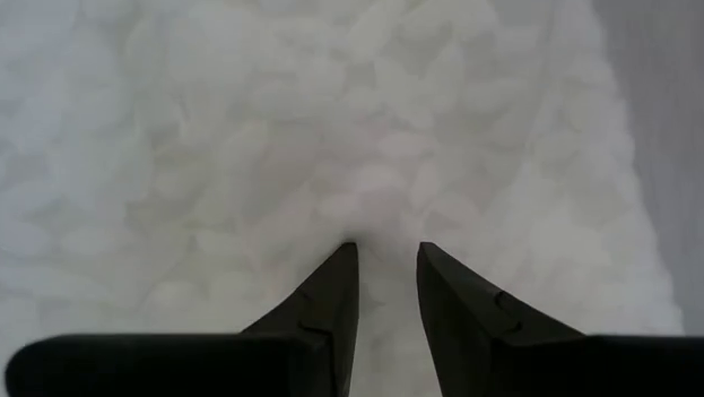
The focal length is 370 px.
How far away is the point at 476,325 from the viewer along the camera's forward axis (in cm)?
6.4

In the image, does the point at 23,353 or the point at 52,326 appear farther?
the point at 52,326

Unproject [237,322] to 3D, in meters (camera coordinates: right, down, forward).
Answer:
(-0.036, 0.039, 0.114)

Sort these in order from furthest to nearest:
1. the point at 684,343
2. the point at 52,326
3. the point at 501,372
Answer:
the point at 52,326 > the point at 501,372 > the point at 684,343

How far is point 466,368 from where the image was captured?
0.069 meters

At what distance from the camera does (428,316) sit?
0.300ft

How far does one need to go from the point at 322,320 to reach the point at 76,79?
95 millimetres

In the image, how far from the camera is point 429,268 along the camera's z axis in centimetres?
8.8

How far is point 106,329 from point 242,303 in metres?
0.039

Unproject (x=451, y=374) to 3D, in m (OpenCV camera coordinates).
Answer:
(0.021, 0.037, 0.077)

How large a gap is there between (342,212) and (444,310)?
4.4 cm

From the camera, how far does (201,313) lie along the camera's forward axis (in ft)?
0.366

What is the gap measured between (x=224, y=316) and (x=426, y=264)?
0.065 m

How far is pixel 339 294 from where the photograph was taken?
0.071 m

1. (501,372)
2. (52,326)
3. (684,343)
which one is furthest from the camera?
(52,326)

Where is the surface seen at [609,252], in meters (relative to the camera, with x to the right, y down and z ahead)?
(0.089, 0.019, 0.125)

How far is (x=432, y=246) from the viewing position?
101 millimetres

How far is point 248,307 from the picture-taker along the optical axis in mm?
114

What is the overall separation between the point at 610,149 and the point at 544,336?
3.64 inches

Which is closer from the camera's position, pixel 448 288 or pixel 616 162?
pixel 448 288

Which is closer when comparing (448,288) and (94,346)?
(94,346)

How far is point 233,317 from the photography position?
0.113 metres
